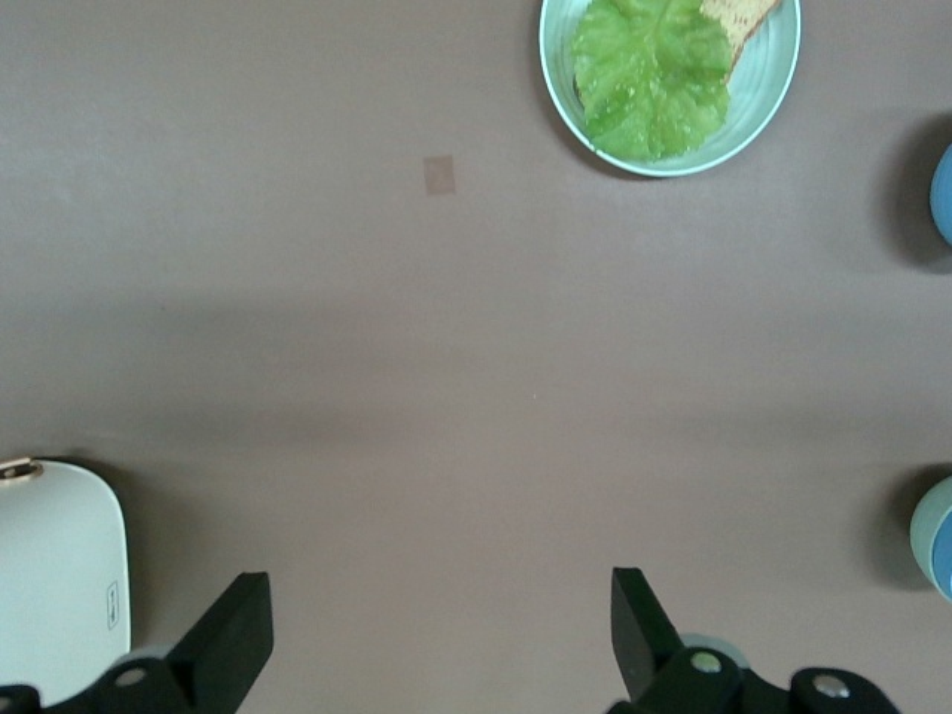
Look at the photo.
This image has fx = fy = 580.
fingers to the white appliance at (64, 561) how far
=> 16.3 inches
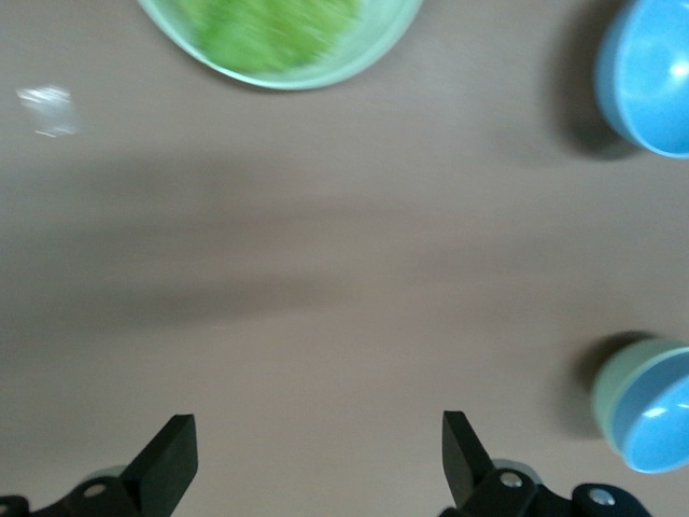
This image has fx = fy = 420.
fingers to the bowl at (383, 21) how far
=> 10.3 inches
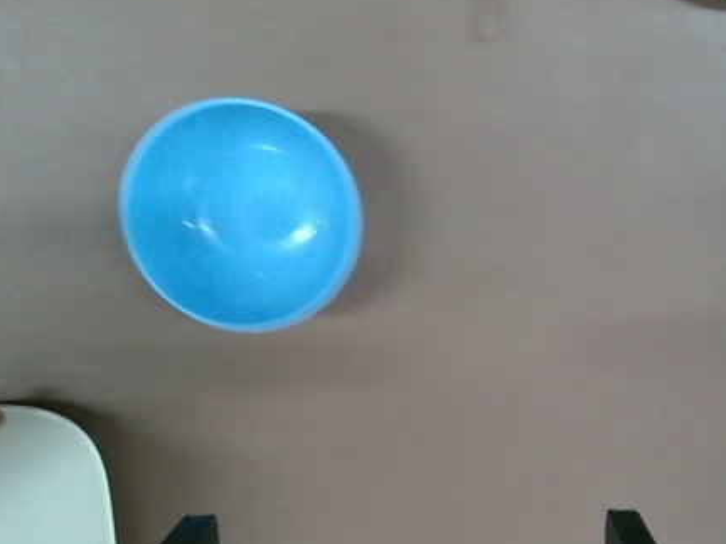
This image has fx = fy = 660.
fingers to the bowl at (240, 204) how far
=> 12.0 inches
